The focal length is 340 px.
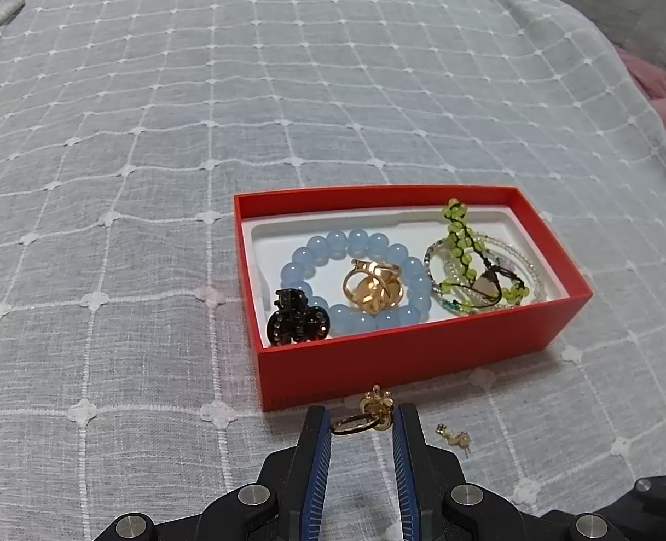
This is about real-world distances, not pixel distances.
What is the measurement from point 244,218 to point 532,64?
2.198ft

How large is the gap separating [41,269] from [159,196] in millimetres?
106

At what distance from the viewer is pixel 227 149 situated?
0.335 metres

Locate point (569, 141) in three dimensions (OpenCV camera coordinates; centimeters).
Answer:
(33.1, -19.2, 47.9)

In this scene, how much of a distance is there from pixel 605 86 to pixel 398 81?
372 millimetres

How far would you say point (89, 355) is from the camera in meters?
0.186

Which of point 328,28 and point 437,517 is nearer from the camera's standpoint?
point 437,517

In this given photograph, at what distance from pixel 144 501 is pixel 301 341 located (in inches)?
4.08

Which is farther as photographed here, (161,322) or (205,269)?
(205,269)

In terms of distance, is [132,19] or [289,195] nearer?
[289,195]

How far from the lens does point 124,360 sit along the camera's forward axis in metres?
0.187

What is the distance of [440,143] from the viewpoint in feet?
1.326

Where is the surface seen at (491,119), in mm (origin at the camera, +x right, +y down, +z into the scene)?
(209, -210, 487)

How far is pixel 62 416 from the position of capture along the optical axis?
0.523 feet

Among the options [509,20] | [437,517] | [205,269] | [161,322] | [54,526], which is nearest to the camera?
[437,517]

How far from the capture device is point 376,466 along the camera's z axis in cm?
17.1

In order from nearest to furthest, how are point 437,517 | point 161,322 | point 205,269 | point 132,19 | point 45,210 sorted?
point 437,517 < point 161,322 < point 205,269 < point 45,210 < point 132,19

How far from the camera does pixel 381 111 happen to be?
44.4 cm

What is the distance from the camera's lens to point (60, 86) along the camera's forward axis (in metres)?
0.446

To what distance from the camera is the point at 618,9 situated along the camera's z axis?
0.847 m

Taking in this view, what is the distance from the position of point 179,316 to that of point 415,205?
0.495ft

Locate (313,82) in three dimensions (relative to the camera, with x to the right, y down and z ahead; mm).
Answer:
(-28, -245, 483)

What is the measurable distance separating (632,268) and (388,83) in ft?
1.302
